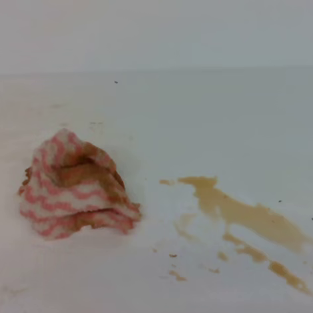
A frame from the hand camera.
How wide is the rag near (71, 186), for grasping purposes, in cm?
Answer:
9.6 centimeters
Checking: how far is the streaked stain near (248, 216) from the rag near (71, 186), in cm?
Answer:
17.6 centimeters
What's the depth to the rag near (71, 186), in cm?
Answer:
36.3 centimeters
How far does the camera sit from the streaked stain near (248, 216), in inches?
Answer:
16.2 inches
